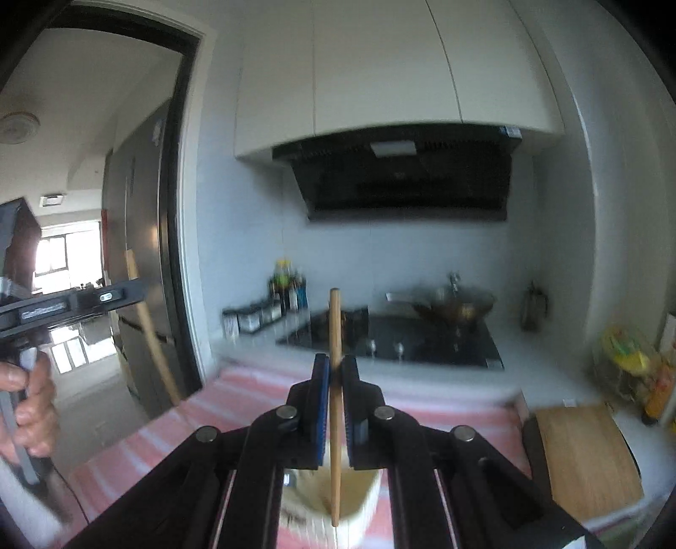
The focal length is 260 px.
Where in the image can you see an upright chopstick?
(335, 406)

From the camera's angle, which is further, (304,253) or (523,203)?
(304,253)

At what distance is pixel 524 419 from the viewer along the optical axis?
407mm

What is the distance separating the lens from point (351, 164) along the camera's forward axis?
36.89 inches

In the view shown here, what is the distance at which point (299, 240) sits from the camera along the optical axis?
1.324 metres

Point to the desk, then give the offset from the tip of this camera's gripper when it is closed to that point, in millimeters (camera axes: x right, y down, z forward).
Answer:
(444, 401), offset (281, 245, 450)

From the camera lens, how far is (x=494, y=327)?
928 millimetres

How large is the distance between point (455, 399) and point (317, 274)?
922 millimetres

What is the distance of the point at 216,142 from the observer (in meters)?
0.825

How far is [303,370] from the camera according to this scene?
73.1 cm

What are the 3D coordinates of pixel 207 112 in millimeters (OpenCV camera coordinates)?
(-491, -695, 740)

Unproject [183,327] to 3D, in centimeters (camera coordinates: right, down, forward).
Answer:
(-56.2, 13.3, 85.3)

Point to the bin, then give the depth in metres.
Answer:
(359, 503), 0.247 metres

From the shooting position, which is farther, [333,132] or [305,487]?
[333,132]

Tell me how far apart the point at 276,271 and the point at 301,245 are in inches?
7.28

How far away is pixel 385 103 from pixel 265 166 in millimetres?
682

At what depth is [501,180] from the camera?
0.760 m

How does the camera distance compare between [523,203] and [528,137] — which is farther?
[523,203]

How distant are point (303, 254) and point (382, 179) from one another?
1.895ft

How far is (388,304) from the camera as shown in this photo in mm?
1216
